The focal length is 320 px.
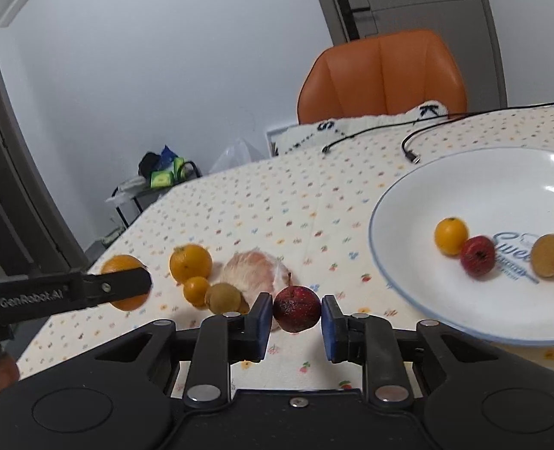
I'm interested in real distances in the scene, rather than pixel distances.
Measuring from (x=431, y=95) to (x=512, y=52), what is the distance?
979 millimetres

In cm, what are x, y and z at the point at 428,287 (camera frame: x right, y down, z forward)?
(9.1, 3.8, 17.5)

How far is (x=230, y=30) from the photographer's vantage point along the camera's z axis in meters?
1.501

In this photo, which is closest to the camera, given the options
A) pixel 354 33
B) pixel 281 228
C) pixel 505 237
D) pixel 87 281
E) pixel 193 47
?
pixel 87 281

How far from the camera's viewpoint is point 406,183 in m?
0.238

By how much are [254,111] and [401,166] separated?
151.7cm

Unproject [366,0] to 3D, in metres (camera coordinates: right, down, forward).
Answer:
(0.423, -1.121, 1.269)

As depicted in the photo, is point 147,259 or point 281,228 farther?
point 147,259

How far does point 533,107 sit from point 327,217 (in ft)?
1.363

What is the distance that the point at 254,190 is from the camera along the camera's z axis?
43.9 cm

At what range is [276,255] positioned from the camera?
11.23 inches

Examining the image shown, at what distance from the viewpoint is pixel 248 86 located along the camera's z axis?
165.9 cm

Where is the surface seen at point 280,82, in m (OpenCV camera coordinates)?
(0.009, -0.768, 1.613)

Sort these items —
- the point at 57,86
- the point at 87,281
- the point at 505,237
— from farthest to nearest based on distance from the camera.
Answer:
the point at 57,86
the point at 505,237
the point at 87,281

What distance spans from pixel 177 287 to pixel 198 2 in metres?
1.758

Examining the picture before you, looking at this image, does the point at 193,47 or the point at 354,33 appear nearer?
the point at 354,33

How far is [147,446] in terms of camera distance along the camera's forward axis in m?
0.040

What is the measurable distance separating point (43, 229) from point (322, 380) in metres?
3.003

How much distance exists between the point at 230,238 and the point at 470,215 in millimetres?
237

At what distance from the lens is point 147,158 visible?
1887 mm

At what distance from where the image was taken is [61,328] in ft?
0.977

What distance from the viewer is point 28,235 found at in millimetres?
2416
